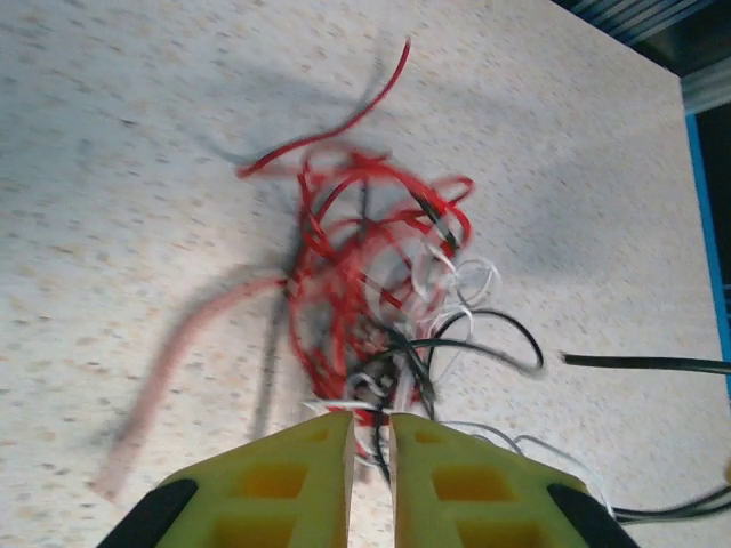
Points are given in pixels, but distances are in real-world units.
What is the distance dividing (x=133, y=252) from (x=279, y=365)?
7.4 centimetres

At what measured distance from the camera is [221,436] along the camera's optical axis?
175 mm

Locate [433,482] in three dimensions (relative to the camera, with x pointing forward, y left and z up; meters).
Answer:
(0.065, -0.010, -0.031)

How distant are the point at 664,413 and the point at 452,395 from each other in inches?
11.00

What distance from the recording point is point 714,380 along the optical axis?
1.591 feet

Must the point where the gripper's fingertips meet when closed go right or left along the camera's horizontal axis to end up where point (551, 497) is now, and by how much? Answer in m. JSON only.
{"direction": "right", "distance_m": 0.024}

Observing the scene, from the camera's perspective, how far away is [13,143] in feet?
0.48

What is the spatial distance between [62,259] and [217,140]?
3.00 inches

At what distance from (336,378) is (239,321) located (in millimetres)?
53

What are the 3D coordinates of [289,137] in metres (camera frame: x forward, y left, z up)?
(0.210, 0.036, 0.064)

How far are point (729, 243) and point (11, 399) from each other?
28.13 inches

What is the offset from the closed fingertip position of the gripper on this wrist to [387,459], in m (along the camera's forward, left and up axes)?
(0.125, -0.010, -0.057)

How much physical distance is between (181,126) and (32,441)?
0.410 feet

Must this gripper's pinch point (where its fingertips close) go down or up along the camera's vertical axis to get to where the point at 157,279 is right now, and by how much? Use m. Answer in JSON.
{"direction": "up", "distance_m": 0.032}

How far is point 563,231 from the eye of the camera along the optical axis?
341 mm

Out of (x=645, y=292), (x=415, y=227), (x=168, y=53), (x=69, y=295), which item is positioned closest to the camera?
(x=69, y=295)

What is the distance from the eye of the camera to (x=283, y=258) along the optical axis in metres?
0.20

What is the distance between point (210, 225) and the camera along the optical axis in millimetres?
183

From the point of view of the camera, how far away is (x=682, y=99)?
0.56m

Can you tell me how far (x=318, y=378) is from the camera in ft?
0.67

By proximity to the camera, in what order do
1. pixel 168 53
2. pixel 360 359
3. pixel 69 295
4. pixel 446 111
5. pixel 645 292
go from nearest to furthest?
pixel 69 295
pixel 168 53
pixel 360 359
pixel 446 111
pixel 645 292

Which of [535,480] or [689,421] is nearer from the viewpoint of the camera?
[535,480]

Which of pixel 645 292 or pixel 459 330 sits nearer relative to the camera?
pixel 459 330

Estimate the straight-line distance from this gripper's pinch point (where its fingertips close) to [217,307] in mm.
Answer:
109

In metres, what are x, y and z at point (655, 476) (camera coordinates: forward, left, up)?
(0.381, -0.251, -0.176)

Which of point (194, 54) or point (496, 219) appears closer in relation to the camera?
point (194, 54)

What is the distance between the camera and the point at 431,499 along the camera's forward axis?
6.0 cm
